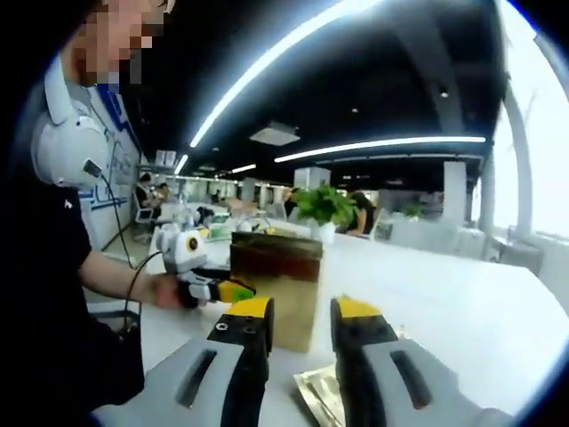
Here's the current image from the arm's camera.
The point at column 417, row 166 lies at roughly four hundred fifty-seven centimetres from the camera.
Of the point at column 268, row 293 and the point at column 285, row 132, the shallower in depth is the point at column 268, row 293.
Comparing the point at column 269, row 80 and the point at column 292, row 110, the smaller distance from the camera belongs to the point at column 269, row 80.
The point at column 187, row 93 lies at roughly two hundred forty centimetres from the camera.
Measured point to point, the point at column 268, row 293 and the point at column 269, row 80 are three hundred four centimetres apart.
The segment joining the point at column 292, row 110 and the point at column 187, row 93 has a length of two hundred two centimetres.
